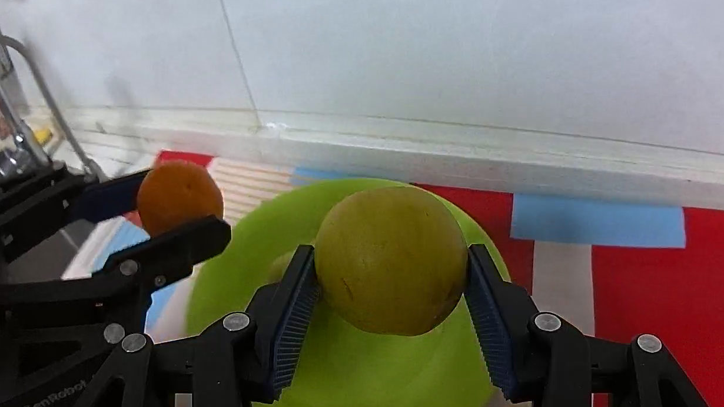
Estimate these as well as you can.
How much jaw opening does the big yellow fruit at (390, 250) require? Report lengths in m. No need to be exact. 0.04 metres.
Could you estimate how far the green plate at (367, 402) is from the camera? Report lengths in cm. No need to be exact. 17 centimetres.
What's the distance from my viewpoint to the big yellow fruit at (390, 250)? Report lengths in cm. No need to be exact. 9 centimetres.
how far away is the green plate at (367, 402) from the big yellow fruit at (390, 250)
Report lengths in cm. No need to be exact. 14 centimetres.
